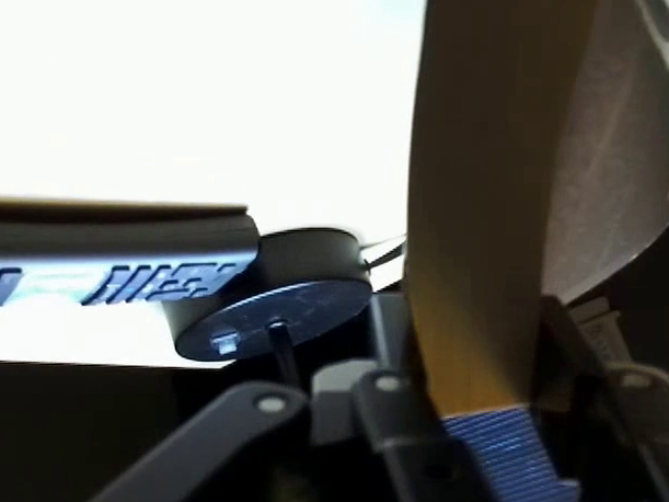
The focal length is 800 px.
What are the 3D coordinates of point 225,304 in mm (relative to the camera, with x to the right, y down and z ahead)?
(-56, 27, 408)

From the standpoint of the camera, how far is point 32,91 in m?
0.251

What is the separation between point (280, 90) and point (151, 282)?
4.33 inches

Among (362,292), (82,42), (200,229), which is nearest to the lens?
(82,42)

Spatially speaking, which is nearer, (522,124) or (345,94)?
(522,124)

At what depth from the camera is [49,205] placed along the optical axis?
321 mm

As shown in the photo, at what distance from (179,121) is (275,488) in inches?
7.98

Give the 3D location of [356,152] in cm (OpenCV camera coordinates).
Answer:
(1.0, -4.4, 36.4)

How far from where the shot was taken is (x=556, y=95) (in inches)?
5.27

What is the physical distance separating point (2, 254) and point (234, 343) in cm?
17.8

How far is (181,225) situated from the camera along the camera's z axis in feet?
1.168

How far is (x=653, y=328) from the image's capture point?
8.902 feet

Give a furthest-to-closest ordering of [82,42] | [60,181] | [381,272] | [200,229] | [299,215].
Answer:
[381,272] → [299,215] → [200,229] → [60,181] → [82,42]

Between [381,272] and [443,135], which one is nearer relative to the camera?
[443,135]

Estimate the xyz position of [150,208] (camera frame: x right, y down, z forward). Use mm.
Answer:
(-81, -18, 350)

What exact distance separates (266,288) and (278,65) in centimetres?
15.0

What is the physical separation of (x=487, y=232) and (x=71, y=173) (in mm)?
208

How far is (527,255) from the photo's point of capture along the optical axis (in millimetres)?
140

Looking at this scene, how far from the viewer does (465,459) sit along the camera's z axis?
0.099m

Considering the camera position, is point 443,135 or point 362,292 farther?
point 362,292

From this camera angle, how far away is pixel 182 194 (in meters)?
0.347

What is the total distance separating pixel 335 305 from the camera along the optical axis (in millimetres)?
456

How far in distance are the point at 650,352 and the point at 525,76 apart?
2.802m
